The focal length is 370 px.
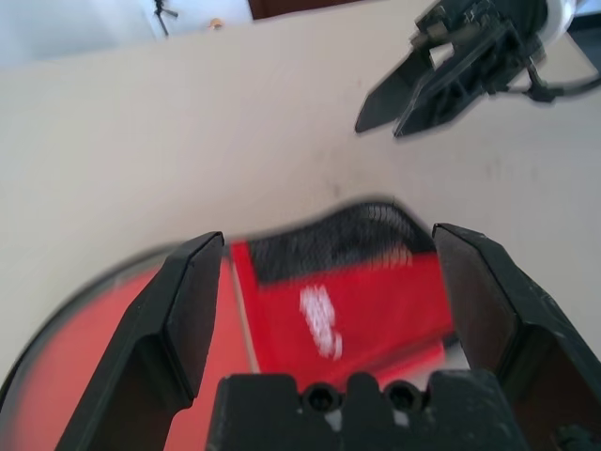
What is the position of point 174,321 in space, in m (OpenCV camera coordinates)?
(-0.028, 0.021, 0.083)

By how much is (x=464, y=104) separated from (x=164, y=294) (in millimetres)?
210

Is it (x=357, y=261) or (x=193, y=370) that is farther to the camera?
(x=357, y=261)

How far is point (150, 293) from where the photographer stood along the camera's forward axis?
3.46 inches

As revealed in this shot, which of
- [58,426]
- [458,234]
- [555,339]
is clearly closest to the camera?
[555,339]

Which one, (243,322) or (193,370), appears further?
(243,322)

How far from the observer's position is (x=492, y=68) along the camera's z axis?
0.727 ft

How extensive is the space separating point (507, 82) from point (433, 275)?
13.0cm

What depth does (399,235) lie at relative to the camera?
0.25m

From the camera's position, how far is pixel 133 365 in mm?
73

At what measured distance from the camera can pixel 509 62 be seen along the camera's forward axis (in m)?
0.22

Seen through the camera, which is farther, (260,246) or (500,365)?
(260,246)

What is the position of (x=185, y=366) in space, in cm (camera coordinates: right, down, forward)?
(-2.7, 3.3, 8.6)

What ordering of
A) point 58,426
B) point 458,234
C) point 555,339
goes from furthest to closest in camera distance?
point 58,426 → point 458,234 → point 555,339

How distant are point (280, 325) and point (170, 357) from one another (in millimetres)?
134

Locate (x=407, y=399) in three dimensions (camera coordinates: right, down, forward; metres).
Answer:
(0.018, 0.029, 0.062)

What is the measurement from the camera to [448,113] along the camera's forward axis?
226 mm

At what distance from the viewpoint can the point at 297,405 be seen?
0.06 metres

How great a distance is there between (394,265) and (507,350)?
15.1 cm

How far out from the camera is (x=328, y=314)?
21.1 centimetres

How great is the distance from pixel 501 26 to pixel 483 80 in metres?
0.03

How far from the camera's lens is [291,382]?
0.06 meters

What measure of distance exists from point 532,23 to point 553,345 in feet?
0.75
